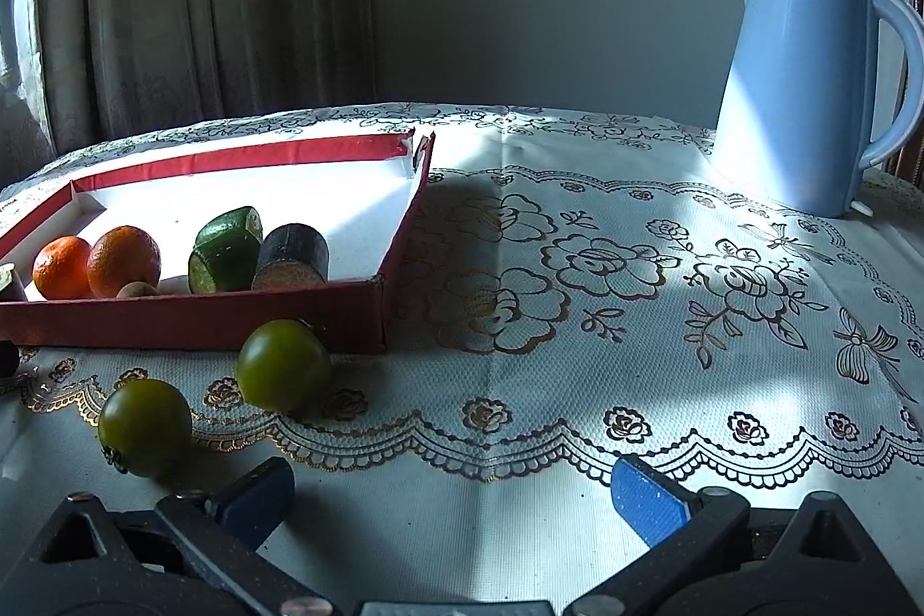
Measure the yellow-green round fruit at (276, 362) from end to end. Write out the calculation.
Actual span ≈ 3.2 cm
Edge pixels: (255, 330), (304, 404)
Span in pixels = √((304 - 255)² + (404 - 330)²) = 89 px
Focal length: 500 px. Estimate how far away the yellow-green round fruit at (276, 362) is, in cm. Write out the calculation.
Distance from the camera = focal length · actual span / span in pixels = 500 · 3.2 / 89 = 18.0 cm
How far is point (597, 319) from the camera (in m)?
0.225
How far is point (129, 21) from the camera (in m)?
0.582
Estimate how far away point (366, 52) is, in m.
1.146
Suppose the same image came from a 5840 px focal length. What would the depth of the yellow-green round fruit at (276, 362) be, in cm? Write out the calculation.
Distance from the camera = focal length · actual span / span in pixels = 5840 · 3.2 / 89 = 210.0 cm
